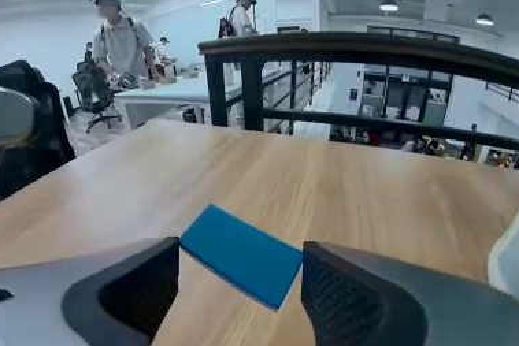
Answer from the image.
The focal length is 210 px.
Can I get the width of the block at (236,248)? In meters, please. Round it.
I'd estimate 0.03 m.

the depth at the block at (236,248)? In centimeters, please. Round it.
Approximately 10 cm.

